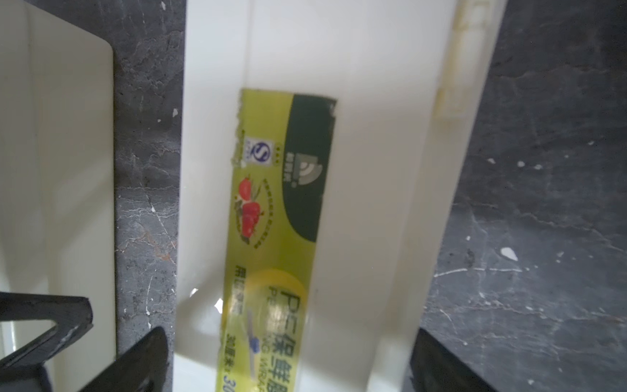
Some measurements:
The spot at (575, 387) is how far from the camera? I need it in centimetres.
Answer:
Looks like 14.9 centimetres.
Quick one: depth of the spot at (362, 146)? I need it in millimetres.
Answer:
Looks like 72 millimetres.
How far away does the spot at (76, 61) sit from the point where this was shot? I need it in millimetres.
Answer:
I'd estimate 158 millimetres.
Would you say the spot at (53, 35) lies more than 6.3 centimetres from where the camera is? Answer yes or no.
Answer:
Yes.
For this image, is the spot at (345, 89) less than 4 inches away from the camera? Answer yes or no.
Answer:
Yes.
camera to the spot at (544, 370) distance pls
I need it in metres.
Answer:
Approximately 0.152 metres.
